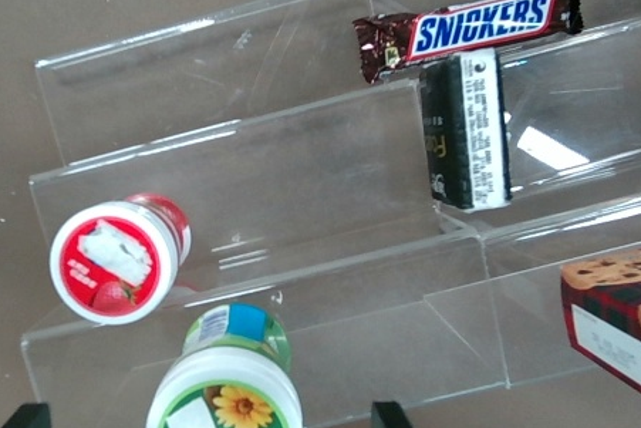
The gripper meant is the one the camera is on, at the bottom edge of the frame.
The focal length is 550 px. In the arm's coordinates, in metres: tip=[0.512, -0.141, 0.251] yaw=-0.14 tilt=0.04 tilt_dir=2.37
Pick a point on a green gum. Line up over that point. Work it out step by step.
Green gum: at (223, 424)
Spot straight below the gripper: (223, 363)
Offset right in the image: about 0.000 m
Offset up in the image: about -0.019 m
Image right, in the arm's axes = (cos(yaw), sin(yaw)) = (cos(-0.14), sin(-0.14)) = (0.990, -0.140)
Image up, in the arm's axes = (-sin(yaw), cos(yaw)) = (0.140, 0.990)
Move = offset right * image right + offset up * image up = 0.000 * (0.990, -0.140) + (-0.019) * (0.140, 0.990) = (-0.003, -0.019) m
New position = tip + move = (0.512, -0.141) + (-0.003, -0.019) = (0.509, -0.160) m
Distance to move = sqrt((-0.003)^2 + (-0.019)^2) = 0.019 m
Lined up to begin with (within 0.02 m)? 0.019 < 0.02, so yes
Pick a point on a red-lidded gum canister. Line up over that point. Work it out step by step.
Red-lidded gum canister: at (112, 260)
Spot straight below the gripper: (223, 363)
Offset right in the image: about -0.053 m
Offset up in the image: about 0.027 m
Image right, in the arm's axes = (cos(yaw), sin(yaw)) = (cos(-0.14), sin(-0.14)) = (0.990, -0.140)
Image up, in the arm's axes = (-sin(yaw), cos(yaw)) = (0.140, 0.990)
Move = offset right * image right + offset up * image up = -0.053 * (0.990, -0.140) + 0.027 * (0.140, 0.990) = (-0.049, 0.034) m
New position = tip + move = (0.512, -0.141) + (-0.049, 0.034) = (0.463, -0.107) m
Distance to move = sqrt((-0.049)^2 + 0.034^2) = 0.060 m
Lined up to begin with (within 0.02 m)? 0.060 >= 0.02, so no
